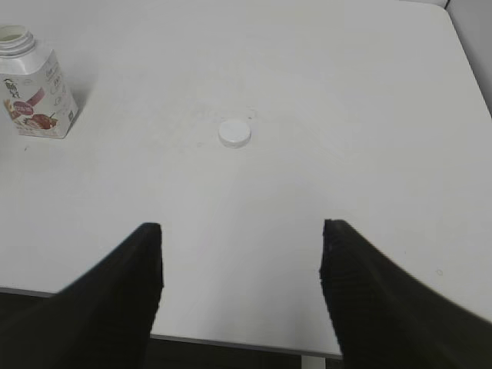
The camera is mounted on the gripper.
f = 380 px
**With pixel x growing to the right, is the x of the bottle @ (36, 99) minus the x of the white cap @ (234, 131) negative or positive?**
negative

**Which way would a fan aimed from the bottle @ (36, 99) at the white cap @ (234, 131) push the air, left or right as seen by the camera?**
right

